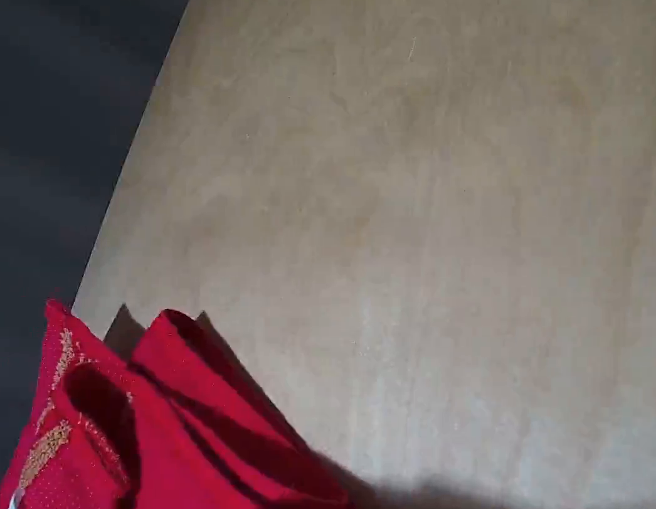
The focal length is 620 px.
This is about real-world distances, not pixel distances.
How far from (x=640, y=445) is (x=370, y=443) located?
72 mm

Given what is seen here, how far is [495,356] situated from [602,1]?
10.5 cm

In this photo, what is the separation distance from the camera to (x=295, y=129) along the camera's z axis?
256mm

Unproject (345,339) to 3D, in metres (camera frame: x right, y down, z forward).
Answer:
(0.006, 0.026, 0.191)

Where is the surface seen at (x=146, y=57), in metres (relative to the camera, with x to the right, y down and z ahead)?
(-0.262, -0.292, 0.910)

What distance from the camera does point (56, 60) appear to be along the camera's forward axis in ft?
2.71

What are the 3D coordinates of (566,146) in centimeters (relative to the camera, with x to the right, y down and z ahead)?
(6.2, -2.9, 16.5)

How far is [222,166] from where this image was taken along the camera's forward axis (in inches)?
11.29

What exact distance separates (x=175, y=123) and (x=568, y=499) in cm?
28.5

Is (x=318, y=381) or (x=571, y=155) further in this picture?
(x=318, y=381)

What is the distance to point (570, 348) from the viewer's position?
14.1 cm

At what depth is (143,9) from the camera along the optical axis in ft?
2.95

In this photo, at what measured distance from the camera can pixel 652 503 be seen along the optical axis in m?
0.11

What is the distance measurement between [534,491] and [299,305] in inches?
4.13

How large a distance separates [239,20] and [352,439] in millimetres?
246

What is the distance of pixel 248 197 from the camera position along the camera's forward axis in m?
0.26

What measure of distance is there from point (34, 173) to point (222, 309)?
686 mm

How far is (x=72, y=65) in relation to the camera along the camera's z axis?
33.08 inches

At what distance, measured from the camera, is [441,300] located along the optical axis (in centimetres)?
17.2
